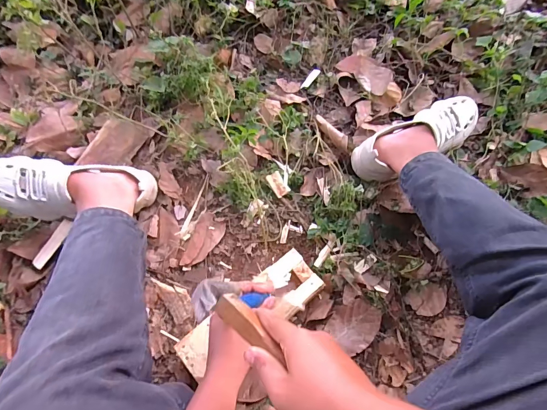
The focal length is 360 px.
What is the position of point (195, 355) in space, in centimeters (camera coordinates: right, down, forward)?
(-12.7, 24.8, 60.1)

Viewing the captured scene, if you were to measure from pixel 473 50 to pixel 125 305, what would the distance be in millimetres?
888

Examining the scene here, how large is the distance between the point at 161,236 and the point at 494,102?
77.8cm

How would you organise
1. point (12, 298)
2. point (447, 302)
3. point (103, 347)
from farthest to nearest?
point (12, 298)
point (447, 302)
point (103, 347)

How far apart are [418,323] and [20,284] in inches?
29.66

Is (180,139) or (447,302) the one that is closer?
(447,302)

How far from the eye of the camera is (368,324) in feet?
2.023

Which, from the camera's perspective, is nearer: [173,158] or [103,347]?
[103,347]

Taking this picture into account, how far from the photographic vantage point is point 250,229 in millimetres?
740

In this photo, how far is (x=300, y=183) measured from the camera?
74.5 cm

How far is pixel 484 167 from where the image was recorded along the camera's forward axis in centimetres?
68.0

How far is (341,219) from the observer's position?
0.694 metres

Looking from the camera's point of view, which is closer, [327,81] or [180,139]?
[180,139]

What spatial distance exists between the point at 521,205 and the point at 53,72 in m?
1.124

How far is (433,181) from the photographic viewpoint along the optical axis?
557 millimetres

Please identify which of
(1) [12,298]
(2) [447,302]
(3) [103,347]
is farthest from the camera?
(1) [12,298]

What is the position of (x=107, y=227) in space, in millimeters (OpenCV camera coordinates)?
(-265, 36, 606)

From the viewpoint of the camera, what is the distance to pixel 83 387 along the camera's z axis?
0.409 metres

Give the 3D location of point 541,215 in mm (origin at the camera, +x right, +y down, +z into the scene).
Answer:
(522, 20, 643)

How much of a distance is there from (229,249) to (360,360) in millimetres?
325

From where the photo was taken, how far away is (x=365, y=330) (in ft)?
2.028

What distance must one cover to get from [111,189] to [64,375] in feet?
1.158

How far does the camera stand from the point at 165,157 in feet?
2.667
